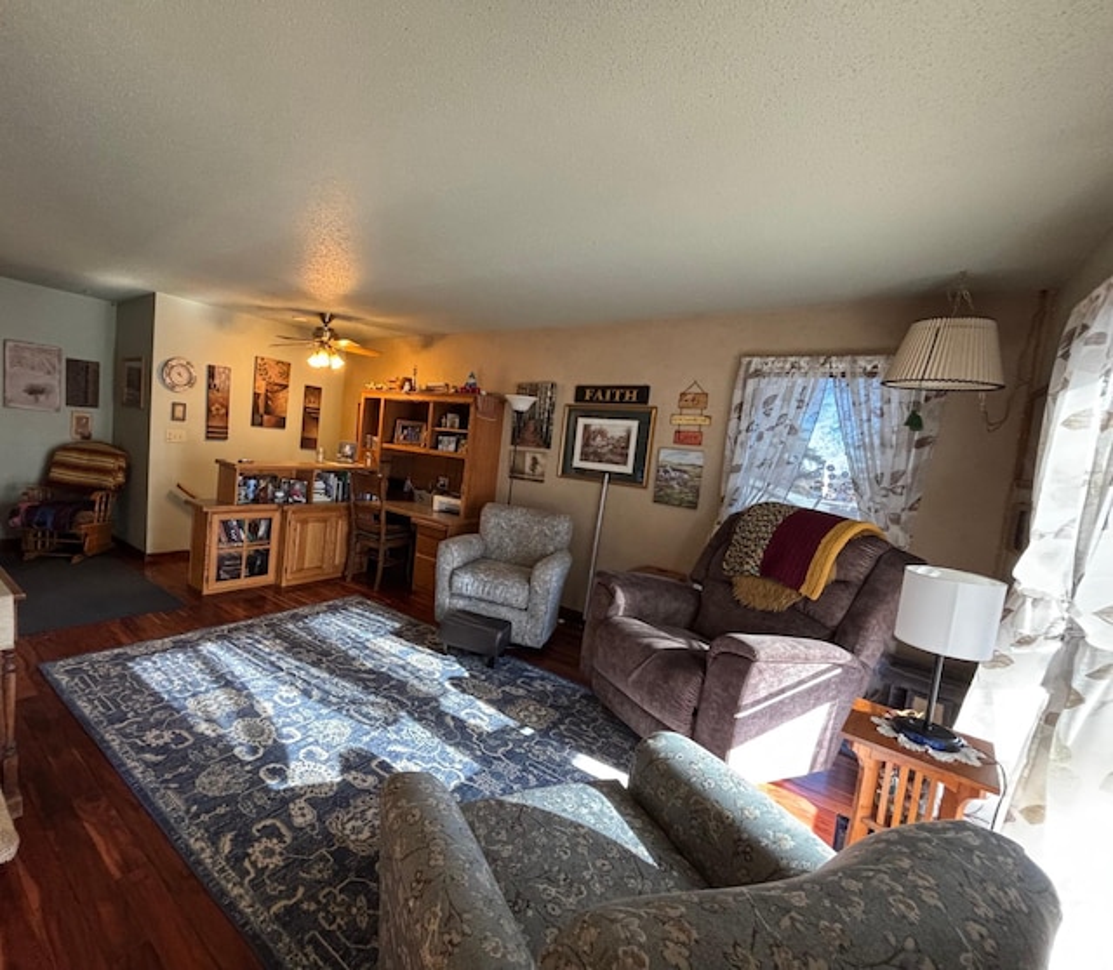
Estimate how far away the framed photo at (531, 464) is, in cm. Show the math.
Edge pixels: (509, 464), (547, 464)
Physical span ≈ 32.0 cm
Apparent span = 547 - 509 = 38 px
Focal length ≈ 510 px
Distance = focal length · physical span / apparent span = 510 · 32.0 / 38 = 429.5 cm
